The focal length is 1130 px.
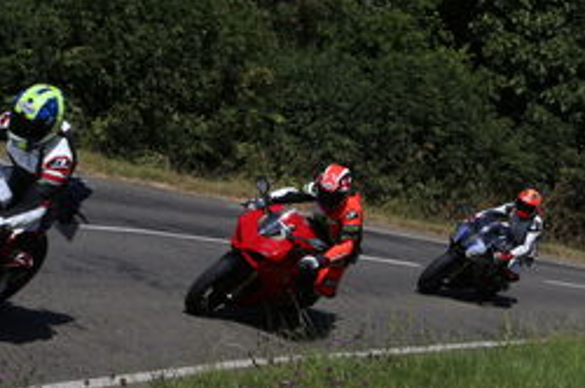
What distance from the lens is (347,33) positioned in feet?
112

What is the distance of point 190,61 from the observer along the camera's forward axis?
24.2 metres

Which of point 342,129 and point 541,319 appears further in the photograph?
point 342,129

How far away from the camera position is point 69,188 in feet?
25.5

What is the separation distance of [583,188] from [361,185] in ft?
23.2

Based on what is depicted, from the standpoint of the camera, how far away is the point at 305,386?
23.8 feet

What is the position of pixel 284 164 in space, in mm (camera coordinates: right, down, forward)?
(-178, -664, 25880)

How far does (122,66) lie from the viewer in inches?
917

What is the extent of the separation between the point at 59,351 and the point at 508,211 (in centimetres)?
777

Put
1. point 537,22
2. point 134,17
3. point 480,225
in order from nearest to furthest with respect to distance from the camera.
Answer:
point 480,225
point 134,17
point 537,22

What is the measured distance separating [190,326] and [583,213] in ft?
72.6

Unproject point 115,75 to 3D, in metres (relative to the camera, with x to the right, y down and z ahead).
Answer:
(-3.58, -2.39, 23.31)

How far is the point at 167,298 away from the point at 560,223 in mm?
21173

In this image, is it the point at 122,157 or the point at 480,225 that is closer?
the point at 480,225

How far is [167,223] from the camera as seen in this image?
14.6m

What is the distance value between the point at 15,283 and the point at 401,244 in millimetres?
11785

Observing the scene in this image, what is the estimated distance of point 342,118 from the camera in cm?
2661

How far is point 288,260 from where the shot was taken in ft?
31.6

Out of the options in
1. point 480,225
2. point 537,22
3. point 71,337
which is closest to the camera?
point 71,337

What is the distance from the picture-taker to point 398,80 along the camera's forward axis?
27.3 metres

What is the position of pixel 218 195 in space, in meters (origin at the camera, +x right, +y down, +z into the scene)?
(-1.32, 0.03, 20.52)

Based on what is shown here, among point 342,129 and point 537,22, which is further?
point 537,22

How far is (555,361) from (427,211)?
56.2 ft
